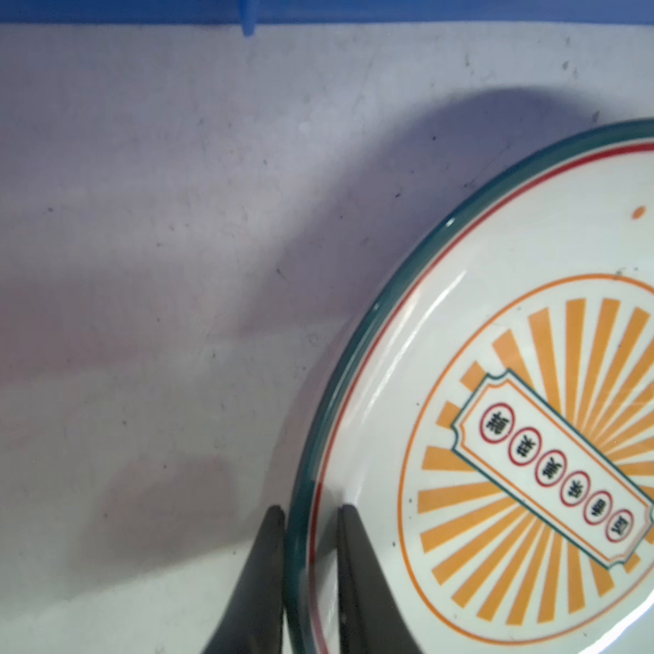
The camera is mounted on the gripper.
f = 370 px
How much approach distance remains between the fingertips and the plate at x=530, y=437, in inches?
1.0 inches.

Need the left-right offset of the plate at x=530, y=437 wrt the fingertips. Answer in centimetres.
Right by 7.0 centimetres.

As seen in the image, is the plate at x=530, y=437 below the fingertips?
No.

